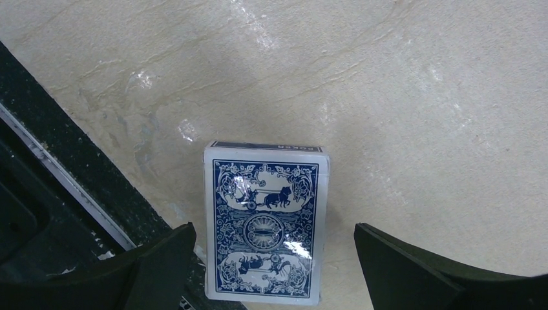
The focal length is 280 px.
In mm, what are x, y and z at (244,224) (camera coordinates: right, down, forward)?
(-19, 36, 153)

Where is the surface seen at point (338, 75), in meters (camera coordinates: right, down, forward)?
(0.032, -0.045, 0.151)

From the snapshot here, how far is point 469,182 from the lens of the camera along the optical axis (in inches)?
6.33

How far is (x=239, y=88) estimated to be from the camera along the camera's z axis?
155 mm

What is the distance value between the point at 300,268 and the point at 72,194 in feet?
0.492

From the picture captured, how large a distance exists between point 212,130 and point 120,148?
57 millimetres

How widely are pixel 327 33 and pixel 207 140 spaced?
8.8cm

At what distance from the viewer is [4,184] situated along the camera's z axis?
164 mm

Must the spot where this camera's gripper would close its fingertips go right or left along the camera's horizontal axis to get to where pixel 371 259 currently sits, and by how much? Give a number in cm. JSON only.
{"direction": "right", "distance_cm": 4.2}

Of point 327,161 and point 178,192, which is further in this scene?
point 178,192

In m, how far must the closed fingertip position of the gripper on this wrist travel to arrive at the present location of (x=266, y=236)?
0.011

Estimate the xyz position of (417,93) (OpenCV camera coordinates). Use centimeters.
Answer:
(7.5, -3.5, 15.1)

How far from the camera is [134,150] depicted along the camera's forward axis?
0.166 m

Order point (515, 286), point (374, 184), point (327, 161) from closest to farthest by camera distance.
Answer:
1. point (515, 286)
2. point (327, 161)
3. point (374, 184)

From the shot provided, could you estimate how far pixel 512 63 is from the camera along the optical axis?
146 mm

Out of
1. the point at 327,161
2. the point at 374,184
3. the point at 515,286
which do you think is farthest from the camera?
the point at 374,184

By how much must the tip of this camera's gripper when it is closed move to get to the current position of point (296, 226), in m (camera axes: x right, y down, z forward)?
(0.012, 0.001, 0.006)

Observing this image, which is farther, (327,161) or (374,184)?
(374,184)

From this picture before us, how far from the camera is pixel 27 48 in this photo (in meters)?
0.155

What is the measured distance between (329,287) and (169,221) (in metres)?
0.110

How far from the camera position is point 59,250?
178 millimetres

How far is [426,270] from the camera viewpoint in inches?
3.04

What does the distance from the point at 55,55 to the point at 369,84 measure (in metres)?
0.176

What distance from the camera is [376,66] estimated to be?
149 millimetres

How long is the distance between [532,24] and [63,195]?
0.926 feet

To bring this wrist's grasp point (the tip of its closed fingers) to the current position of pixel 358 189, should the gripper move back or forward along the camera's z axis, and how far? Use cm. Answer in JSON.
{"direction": "forward", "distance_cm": 1.8}

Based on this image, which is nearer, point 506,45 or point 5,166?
point 506,45
